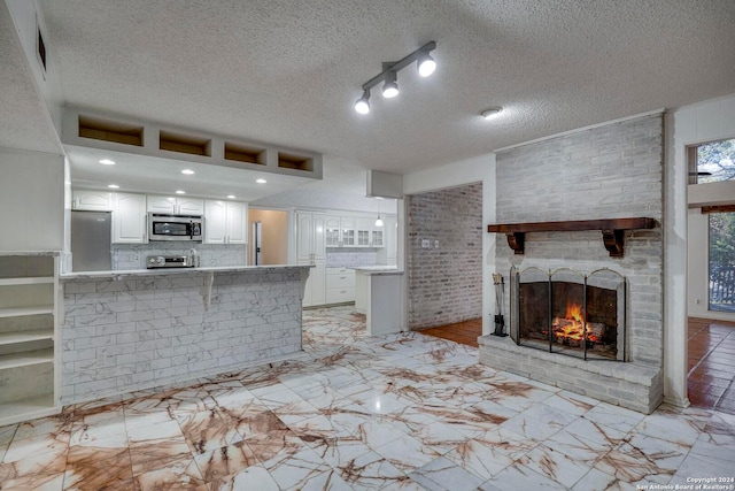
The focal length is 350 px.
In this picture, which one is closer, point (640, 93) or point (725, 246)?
point (640, 93)

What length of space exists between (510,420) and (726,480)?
3.88ft

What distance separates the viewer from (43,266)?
310cm

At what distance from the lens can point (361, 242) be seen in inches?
334

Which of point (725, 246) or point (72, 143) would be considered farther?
point (725, 246)

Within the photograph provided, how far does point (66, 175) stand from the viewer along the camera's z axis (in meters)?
3.10

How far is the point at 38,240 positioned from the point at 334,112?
2.64 m

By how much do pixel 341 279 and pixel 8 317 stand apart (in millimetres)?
5613

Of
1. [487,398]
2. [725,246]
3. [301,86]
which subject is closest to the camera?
[301,86]

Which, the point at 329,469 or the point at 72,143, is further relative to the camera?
the point at 72,143

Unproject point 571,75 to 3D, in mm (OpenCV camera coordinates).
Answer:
(1387, -1156, 2381)

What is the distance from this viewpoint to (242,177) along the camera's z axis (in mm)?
4250

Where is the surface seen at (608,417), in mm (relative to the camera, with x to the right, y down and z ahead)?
(1891, 1354, 2750)

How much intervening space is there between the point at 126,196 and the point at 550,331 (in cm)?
619

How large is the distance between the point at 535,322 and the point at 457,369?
3.27ft

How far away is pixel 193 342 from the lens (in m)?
3.67

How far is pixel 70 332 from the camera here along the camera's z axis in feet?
10.1

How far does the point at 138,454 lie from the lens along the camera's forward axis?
2.26m

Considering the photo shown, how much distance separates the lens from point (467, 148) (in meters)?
4.14

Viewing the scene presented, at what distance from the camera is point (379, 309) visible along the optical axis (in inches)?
212

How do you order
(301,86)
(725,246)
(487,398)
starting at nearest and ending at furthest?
(301,86) → (487,398) → (725,246)

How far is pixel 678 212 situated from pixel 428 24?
106 inches

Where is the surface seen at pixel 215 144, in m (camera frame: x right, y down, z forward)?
(-1.56, -1.04, 3.60)
